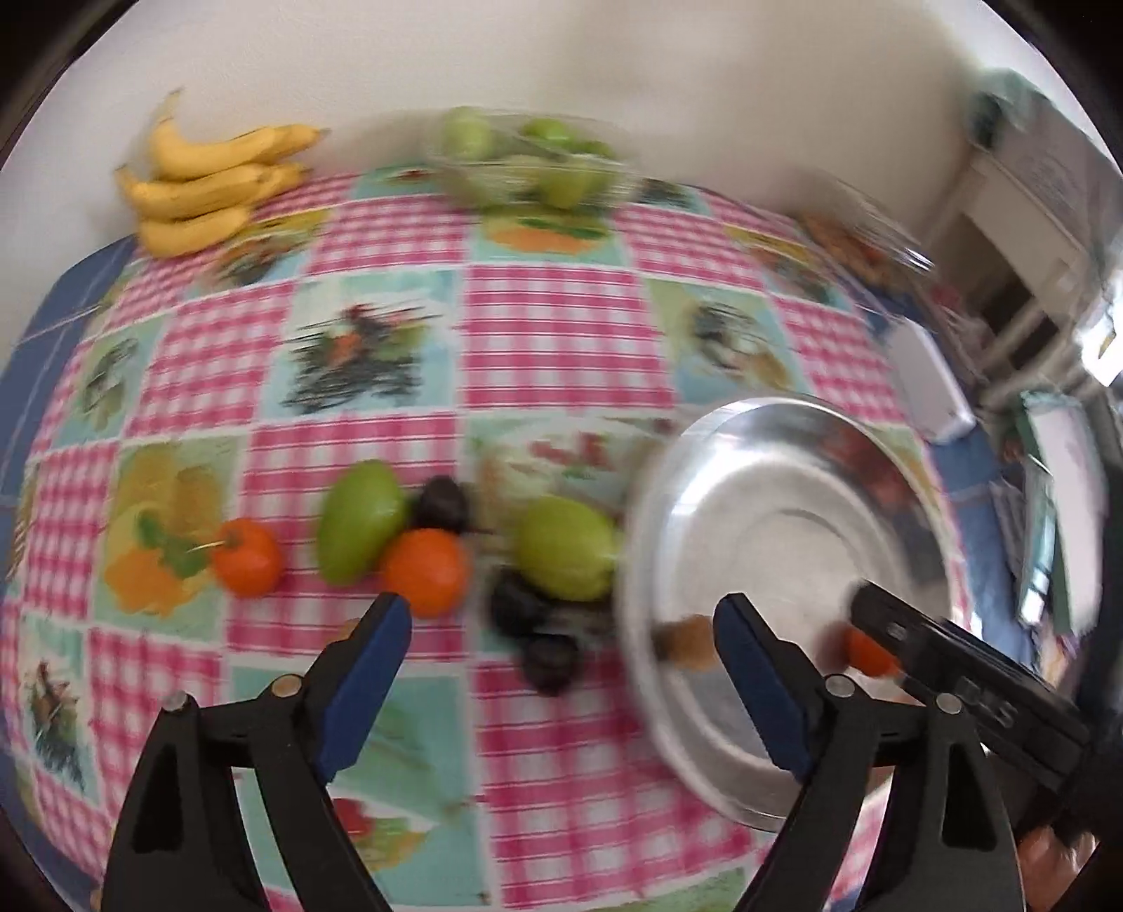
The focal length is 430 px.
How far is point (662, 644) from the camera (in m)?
0.179
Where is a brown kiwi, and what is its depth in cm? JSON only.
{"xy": [692, 642], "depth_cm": 17.1}
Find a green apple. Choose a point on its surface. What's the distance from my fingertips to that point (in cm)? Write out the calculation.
Where the fingertips would meet: at (558, 594), depth ≈ 13.1 cm
Green apple: at (566, 548), depth ≈ 16.2 cm
Ahead = object depth - fingertip depth = 16.2 - 13.1 = 3.1 cm
Right of the fingertips ≈ 0.3 cm
Down from the fingertips ≈ -1.0 cm
Total distance = √(ahead² + right² + down²) = √(3.1² + 0.3² + (-1.0)²) = 3.3 cm
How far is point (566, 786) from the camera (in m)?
0.153
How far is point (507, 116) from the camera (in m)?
0.284
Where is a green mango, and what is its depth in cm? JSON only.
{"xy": [362, 523], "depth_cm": 15.9}
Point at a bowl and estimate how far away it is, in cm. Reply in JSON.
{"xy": [773, 520], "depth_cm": 22.4}
